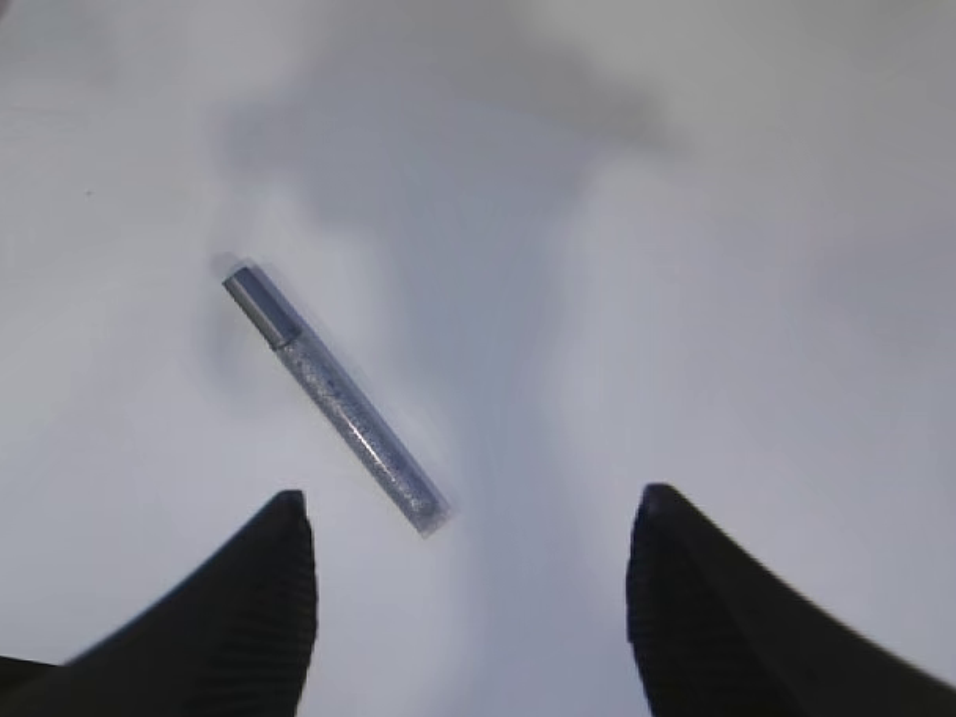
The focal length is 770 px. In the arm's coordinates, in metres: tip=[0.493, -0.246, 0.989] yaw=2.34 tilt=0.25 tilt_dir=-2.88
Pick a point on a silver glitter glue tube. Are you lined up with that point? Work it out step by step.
Silver glitter glue tube: at (301, 349)
Where the gripper would land: (400, 310)
Offset right in the picture ≈ -0.039 m
Offset up in the picture ≈ -0.013 m
Picture right, in the arm's axes = (cos(yaw), sin(yaw)) = (cos(2.34), sin(2.34)) = (-0.696, 0.718)
Picture up, in the arm's axes = (-sin(yaw), cos(yaw)) = (-0.718, -0.696)
Move = offset right × picture right + offset up × picture up = -0.039 × (-0.696, 0.718) + (-0.013) × (-0.718, -0.696) = (0.036, -0.019) m
Goal = tip + move = (0.493, -0.246) + (0.036, -0.019) = (0.529, -0.265) m
Length of the move = √(0.036² + (-0.019)²) = 0.041 m
Lined up (within 0.02 m)? 0.041 ≥ 0.02, so no
